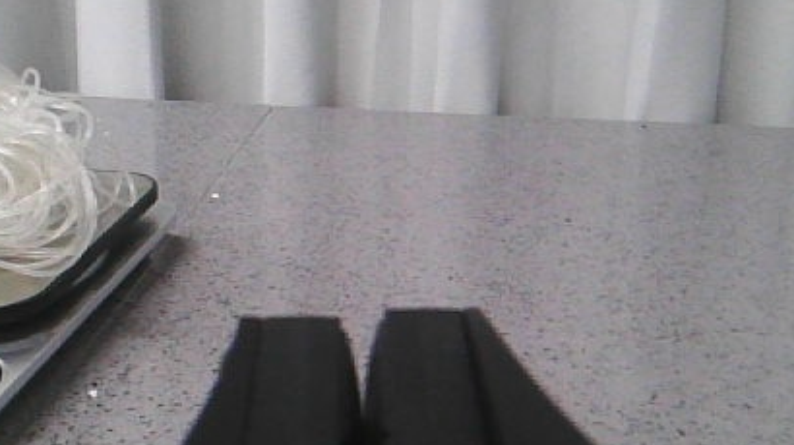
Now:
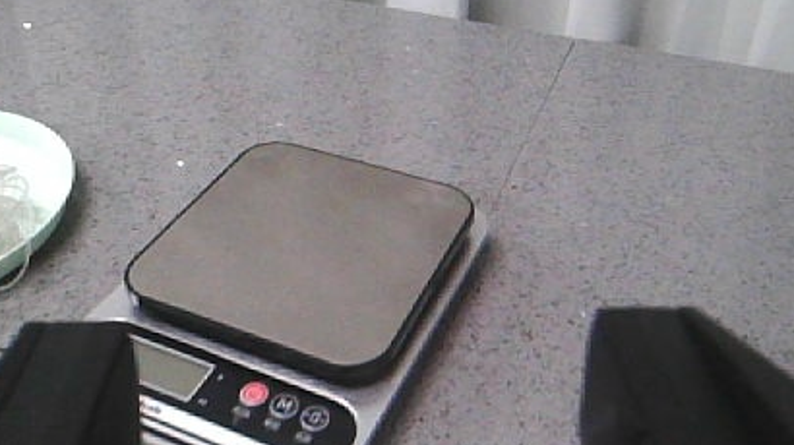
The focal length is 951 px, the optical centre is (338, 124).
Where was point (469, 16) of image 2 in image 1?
[167, 99]
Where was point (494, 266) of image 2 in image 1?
[188, 256]
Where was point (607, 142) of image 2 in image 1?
[306, 165]
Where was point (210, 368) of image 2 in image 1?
out of view
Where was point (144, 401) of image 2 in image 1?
out of view
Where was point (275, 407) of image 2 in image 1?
out of view
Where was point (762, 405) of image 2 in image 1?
on the gripper
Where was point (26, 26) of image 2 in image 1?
out of view
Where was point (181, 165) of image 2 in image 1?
out of view
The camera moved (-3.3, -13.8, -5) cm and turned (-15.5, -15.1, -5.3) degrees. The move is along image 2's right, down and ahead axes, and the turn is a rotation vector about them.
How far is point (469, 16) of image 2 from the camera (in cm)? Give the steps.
In image 1: (167, 99)
Lens distortion: small
With the camera's turn undone = (167, 99) rotated by (15.5, 15.1, 5.3) degrees = (434, -171)
Shift in y = -171 - 16 = -187 px
Pixels from centre = -171 - 124 = -295 px
Depth = (focal length · move down - pixels from centre · move ahead) / shift = (951 · (-13.8) - (-295) · (-5)) / (-187) = (-13123.8 - 1475) / (-187) = -14598.8 / (-187) = 78.1 cm
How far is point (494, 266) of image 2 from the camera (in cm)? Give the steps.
In image 1: (188, 256)
Lens distortion: small
With the camera's turn undone = (188, 256) rotated by (15.5, 15.1, 5.3) degrees = (442, -7)
Shift in y = -7 - 266 = -273 px
Pixels from centre = -7 - 124 = -131 px
Depth = (focal length · move down - pixels from centre · move ahead) / shift = (951 · (-13.8) - (-131) · (-5)) / (-273) = (-13123.8 - 655) / (-273) = -13778.8 / (-273) = 50.5 cm
